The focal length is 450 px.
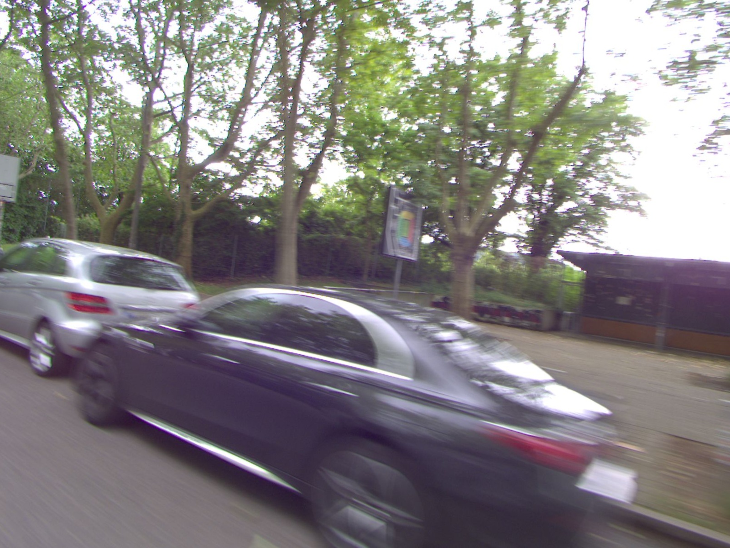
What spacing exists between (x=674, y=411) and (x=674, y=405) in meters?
0.54

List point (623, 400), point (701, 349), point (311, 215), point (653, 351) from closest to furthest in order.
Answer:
1. point (623, 400)
2. point (653, 351)
3. point (701, 349)
4. point (311, 215)

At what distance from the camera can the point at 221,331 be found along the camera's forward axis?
391 cm

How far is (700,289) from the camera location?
16.6 metres

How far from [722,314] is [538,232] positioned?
416 inches

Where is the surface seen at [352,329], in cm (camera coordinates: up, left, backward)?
(-34, 7, -289)

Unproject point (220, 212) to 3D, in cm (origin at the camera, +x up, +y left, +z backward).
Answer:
(337, 818, -2633)

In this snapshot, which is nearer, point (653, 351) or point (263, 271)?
point (653, 351)

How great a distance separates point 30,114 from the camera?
150 ft

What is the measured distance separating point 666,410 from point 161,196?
26.7 m

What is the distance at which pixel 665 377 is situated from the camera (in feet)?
32.6

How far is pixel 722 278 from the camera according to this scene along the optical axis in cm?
1506

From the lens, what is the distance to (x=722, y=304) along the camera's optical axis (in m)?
16.1

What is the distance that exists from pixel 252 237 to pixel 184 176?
4493 mm

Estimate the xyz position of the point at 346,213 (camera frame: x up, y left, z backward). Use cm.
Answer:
(373, 117, -2937)

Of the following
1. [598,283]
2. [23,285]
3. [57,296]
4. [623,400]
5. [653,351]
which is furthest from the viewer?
[598,283]

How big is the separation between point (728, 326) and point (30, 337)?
20433 mm

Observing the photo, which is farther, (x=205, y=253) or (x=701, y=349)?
(x=205, y=253)

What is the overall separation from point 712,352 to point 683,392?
417 inches

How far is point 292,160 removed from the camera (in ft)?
25.7

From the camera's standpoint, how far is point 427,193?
19541mm

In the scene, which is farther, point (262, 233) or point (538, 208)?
point (262, 233)

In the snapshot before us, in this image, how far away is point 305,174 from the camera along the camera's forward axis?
1595 centimetres
